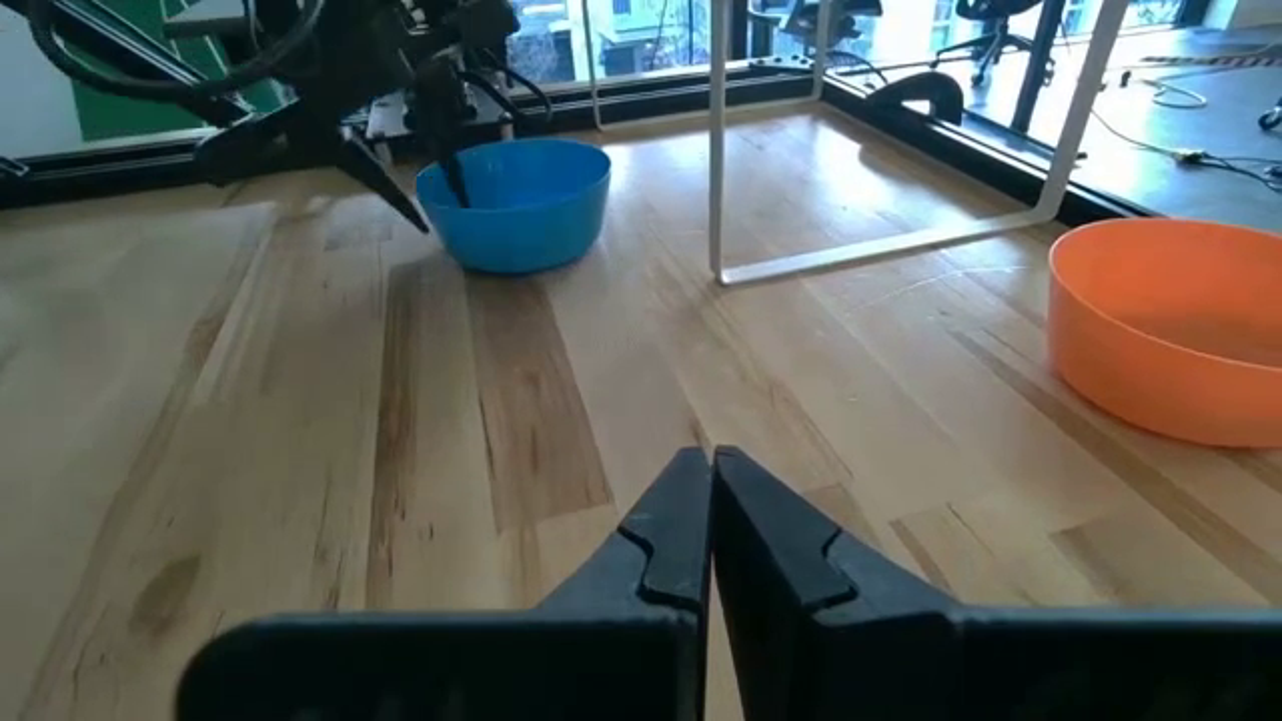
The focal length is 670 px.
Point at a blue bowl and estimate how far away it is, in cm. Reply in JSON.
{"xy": [527, 229], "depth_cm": 36.5}
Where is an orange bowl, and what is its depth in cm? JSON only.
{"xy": [1164, 317], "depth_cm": 30.6}
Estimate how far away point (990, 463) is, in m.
0.248
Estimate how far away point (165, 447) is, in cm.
28.2
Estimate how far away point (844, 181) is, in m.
0.480
